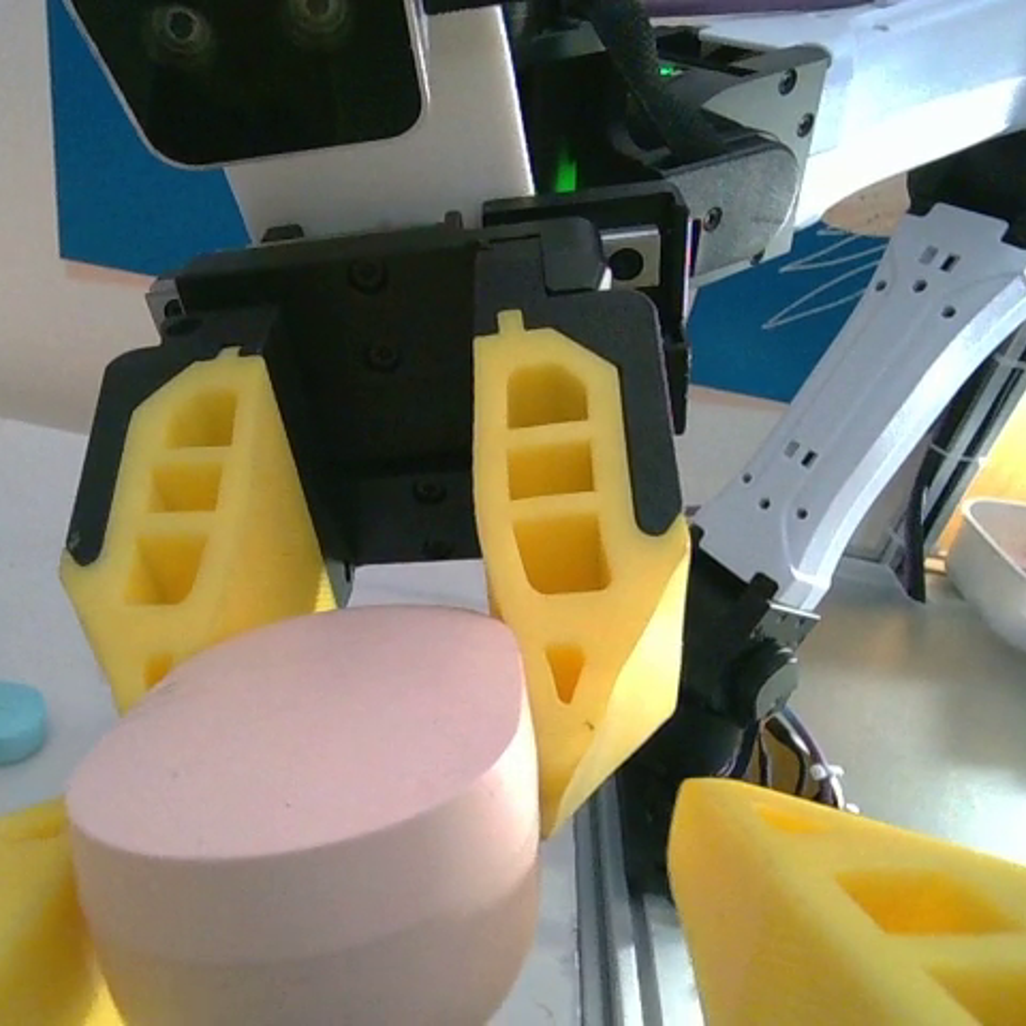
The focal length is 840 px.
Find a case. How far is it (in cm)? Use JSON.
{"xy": [306, 802], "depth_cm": 5.7}
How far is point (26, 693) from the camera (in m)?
0.455
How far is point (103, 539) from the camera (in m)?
0.112
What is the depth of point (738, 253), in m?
0.227
